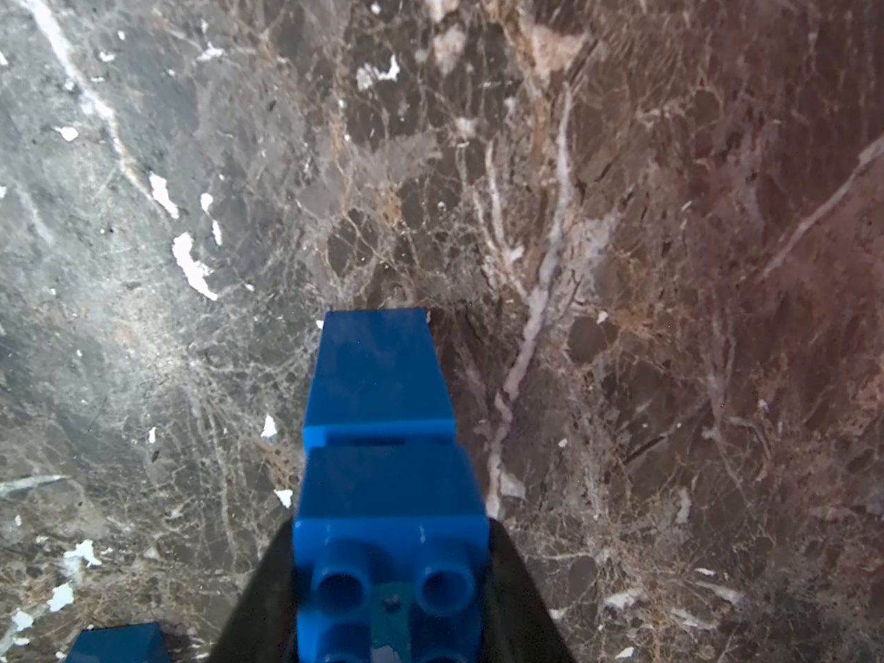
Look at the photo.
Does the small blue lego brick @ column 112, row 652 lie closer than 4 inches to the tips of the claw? nope
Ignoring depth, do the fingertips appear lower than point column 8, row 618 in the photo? nope
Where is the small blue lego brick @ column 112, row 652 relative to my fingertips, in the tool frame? left by 4.1 inches, down by 4.5 inches, forward by 1.5 inches
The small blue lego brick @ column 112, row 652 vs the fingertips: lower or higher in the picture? lower
